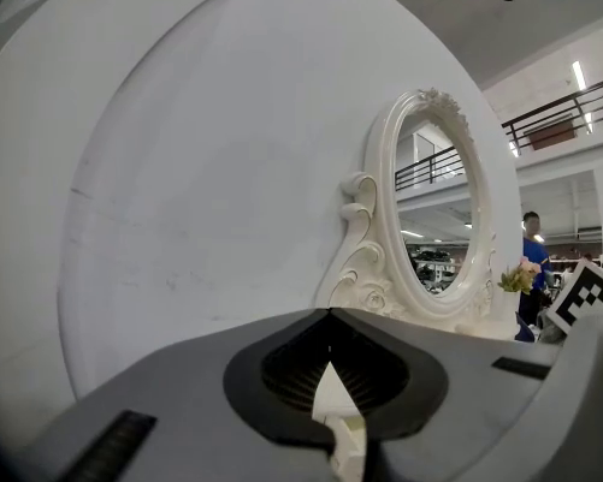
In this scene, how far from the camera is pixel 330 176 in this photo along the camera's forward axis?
0.344 meters

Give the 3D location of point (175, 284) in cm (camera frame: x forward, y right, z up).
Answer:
(28.1, -21.1, -7.6)

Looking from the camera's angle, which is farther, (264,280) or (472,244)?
(472,244)

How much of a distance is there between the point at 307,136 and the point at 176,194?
0.268 meters

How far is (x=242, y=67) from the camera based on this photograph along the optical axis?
0.290 m

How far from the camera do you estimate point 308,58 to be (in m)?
0.324

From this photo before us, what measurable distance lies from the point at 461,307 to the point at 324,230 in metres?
0.453

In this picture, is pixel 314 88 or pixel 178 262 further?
pixel 314 88

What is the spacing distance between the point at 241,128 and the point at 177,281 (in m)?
0.295

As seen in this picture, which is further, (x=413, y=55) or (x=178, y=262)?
(x=413, y=55)

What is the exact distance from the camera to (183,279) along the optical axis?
28.5 centimetres

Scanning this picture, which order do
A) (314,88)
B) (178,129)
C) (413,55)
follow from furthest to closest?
1. (413,55)
2. (314,88)
3. (178,129)

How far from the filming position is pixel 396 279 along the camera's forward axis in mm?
329

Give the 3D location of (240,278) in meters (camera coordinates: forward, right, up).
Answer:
(0.307, -0.104, -0.064)

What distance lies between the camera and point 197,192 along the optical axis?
28.7 centimetres

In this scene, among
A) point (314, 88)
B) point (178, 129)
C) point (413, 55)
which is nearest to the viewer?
point (178, 129)

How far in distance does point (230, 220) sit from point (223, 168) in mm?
93

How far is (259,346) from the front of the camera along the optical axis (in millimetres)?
74

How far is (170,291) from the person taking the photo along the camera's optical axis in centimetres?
27.9

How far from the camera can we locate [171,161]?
273mm

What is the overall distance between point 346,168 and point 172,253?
36.0cm

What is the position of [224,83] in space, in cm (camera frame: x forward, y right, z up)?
(28.4, -17.3, 31.7)

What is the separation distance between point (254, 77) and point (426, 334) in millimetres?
484
